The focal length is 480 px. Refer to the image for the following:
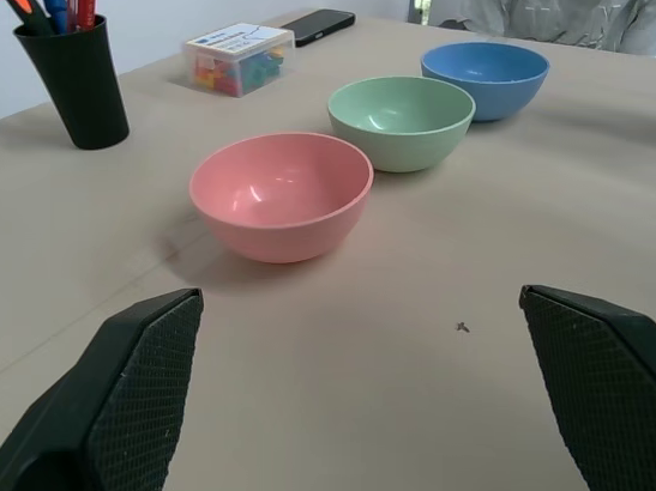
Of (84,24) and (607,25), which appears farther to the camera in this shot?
(607,25)

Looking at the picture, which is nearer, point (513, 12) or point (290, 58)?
point (290, 58)

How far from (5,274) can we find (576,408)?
408 millimetres

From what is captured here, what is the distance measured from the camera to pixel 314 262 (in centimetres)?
34.8

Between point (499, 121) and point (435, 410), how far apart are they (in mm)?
368

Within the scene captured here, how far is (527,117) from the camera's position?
517 millimetres

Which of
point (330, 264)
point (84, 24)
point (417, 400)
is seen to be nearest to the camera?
point (417, 400)

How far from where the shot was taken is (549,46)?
0.706 meters

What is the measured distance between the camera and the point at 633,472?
2.64 inches

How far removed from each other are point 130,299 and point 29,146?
329 mm

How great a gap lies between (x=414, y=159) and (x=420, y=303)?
0.158 m

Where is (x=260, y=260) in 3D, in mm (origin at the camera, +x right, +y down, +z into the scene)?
(-47, 11, 333)

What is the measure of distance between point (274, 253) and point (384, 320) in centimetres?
8.6

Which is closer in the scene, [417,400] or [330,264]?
[417,400]

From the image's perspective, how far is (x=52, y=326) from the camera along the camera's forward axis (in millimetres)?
318

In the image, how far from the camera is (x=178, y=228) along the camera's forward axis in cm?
39.6

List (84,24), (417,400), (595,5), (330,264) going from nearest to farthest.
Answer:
1. (417,400)
2. (330,264)
3. (84,24)
4. (595,5)

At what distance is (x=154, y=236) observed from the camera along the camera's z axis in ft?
1.277

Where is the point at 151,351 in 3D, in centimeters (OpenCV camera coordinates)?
(-2.8, 1.7, 7.4)

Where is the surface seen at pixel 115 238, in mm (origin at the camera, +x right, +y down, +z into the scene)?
(-175, -5, 390)

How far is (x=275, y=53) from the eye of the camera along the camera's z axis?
0.651 m

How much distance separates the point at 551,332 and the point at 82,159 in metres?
0.527

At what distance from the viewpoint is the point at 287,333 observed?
299 millimetres
